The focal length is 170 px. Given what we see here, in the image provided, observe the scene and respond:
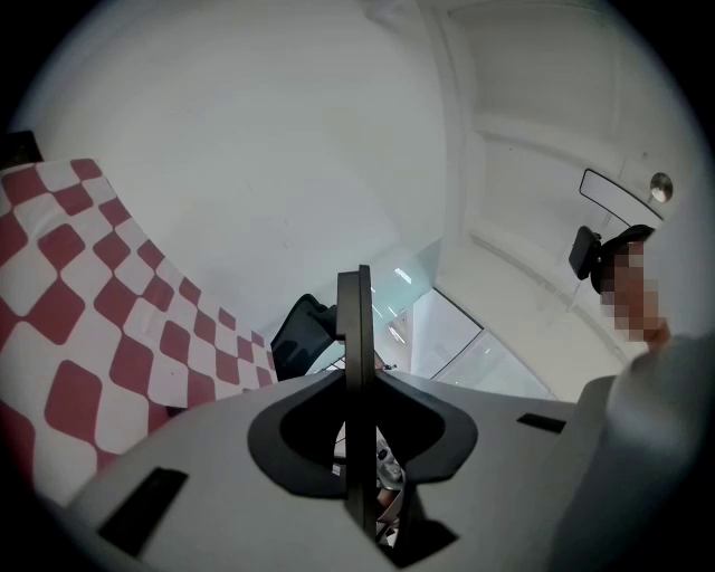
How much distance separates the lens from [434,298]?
90.94 inches

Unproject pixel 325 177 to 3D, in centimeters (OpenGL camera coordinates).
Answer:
(-18.1, 62.6, -86.1)

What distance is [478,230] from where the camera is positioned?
2.223m

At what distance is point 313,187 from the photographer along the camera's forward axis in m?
0.863

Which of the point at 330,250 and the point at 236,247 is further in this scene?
the point at 330,250

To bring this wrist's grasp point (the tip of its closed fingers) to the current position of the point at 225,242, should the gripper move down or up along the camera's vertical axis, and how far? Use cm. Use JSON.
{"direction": "up", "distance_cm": 29.0}

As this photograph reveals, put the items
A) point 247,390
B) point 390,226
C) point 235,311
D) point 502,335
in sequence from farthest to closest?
point 502,335 > point 390,226 > point 235,311 > point 247,390

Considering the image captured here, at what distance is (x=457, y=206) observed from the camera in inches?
67.70

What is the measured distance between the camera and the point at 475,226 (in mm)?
2246

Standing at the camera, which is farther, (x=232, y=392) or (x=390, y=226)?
(x=390, y=226)

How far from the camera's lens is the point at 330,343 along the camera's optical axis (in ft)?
4.019

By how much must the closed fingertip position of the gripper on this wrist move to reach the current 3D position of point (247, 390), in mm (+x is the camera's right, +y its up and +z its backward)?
(-282, -208, -228)

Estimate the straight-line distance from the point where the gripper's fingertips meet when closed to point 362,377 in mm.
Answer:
13

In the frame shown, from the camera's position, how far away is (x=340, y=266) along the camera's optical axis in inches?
51.10

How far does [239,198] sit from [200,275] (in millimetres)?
502

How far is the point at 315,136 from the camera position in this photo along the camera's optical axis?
0.698 metres

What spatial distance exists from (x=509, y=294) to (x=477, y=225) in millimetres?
1147

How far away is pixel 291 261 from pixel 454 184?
175.6 centimetres

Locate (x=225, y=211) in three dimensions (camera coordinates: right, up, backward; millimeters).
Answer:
(-674, 380, -691)

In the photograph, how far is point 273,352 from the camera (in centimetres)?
87.3

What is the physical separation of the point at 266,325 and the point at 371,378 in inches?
54.10

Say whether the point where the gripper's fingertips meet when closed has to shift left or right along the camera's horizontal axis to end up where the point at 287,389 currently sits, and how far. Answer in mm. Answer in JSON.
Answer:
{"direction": "left", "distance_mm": 44}

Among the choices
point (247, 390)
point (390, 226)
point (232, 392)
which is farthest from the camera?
point (390, 226)

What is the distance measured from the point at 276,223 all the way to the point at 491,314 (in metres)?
2.422

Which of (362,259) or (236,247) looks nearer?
(236,247)

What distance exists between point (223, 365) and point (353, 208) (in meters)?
1.075

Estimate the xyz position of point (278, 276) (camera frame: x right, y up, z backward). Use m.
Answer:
(-0.527, 0.064, -1.072)
